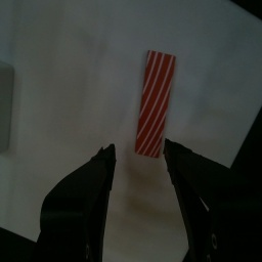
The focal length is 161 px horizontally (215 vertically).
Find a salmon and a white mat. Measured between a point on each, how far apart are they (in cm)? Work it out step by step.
Salmon: at (159, 102), depth ≈ 15.4 cm
White mat: at (72, 61), depth ≈ 15.4 cm
Difference across the image ≈ 8.8 cm
Depth difference = 15.4 - 15.4 = 0.0 cm
Total distance = √(difference across the image² + depth difference²) = √(8.8² + 0.0²) = 8.8 cm
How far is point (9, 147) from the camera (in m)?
0.178
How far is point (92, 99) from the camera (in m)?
0.160
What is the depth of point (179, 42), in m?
0.143
